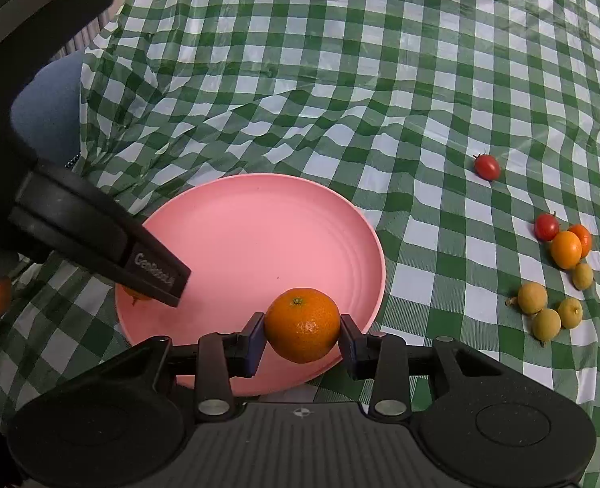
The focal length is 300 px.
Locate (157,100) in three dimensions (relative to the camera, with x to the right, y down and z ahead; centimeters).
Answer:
(-22.8, -23.1, 40.2)

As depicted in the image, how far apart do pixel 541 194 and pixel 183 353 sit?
41.8 cm

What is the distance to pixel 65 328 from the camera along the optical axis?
18.6 centimetres

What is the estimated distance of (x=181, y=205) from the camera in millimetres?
255

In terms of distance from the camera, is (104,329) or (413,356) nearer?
(413,356)

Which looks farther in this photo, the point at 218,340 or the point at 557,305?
the point at 557,305

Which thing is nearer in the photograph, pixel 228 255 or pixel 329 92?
pixel 228 255

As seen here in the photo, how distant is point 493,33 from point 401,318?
0.48m

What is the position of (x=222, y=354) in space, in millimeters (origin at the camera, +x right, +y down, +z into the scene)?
(-23, 32, 82)

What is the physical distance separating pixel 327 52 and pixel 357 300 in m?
0.40

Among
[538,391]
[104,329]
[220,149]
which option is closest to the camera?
[538,391]

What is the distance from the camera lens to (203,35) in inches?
15.83

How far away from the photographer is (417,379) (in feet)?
0.56

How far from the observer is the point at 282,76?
421 mm

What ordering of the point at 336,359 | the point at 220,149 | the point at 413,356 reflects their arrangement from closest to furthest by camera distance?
the point at 413,356
the point at 336,359
the point at 220,149

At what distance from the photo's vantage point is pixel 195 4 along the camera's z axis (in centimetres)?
37.9

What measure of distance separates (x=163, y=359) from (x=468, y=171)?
1.188ft

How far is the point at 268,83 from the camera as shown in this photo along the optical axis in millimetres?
422

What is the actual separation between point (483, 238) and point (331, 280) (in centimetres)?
16.2

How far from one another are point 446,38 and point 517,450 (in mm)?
520

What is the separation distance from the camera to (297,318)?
12.2cm

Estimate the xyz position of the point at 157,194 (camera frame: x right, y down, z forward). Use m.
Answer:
(-0.150, -0.053, 0.289)

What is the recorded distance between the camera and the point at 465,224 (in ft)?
0.86
